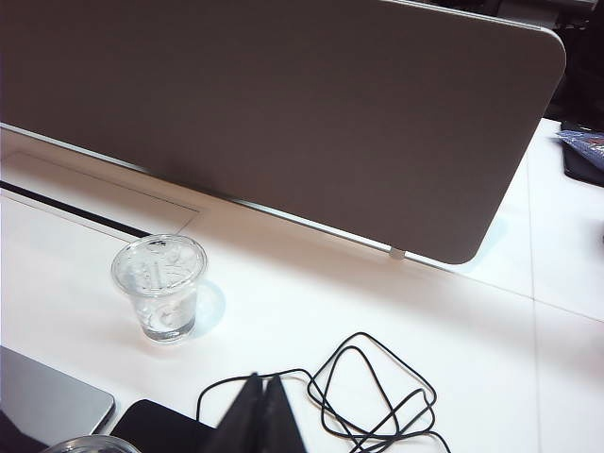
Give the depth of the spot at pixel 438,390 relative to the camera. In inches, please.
19.4
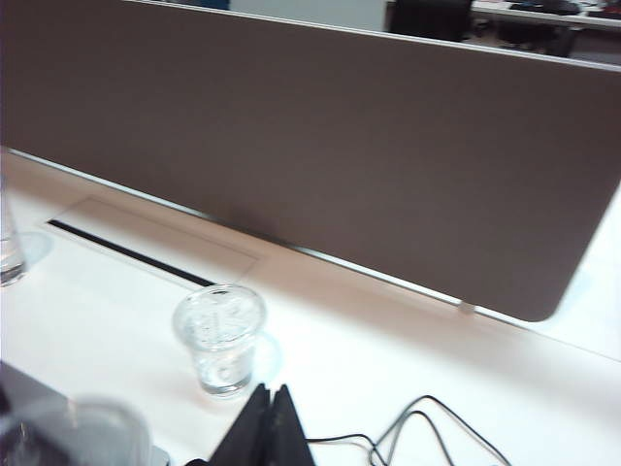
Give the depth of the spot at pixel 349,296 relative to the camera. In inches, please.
25.7
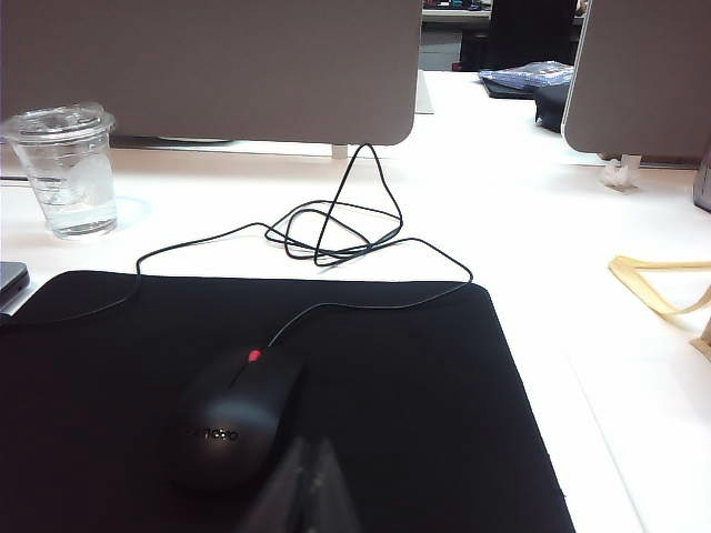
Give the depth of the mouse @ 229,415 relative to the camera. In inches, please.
10.2
